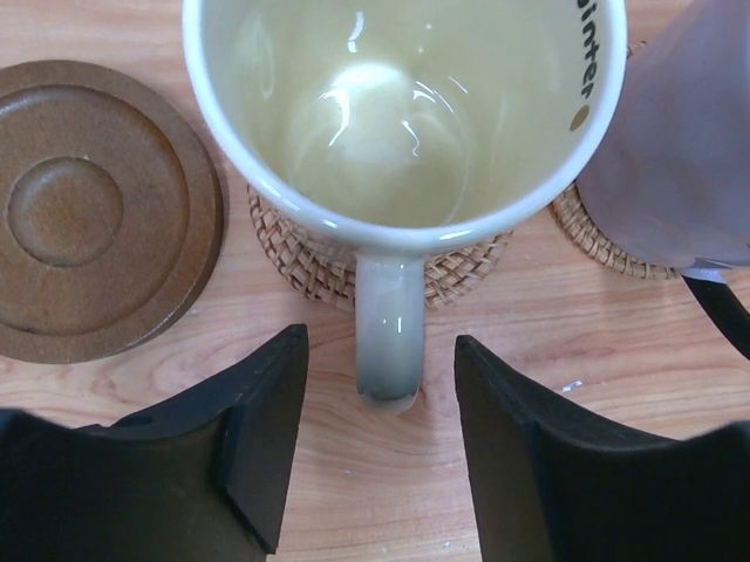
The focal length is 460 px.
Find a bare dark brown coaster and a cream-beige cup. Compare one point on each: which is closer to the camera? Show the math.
Bare dark brown coaster: at (100, 211), depth ≈ 16.9 cm
Cream-beige cup: at (404, 105), depth ≈ 14.6 cm
Comparison: 14.6 < 16.9
Answer: cream-beige cup
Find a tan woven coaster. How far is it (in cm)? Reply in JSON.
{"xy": [293, 252], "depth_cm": 17.3}
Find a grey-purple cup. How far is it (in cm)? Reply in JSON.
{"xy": [691, 129], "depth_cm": 11.3}
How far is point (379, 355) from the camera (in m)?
0.101
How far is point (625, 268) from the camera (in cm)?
18.3
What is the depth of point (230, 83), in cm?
9.0
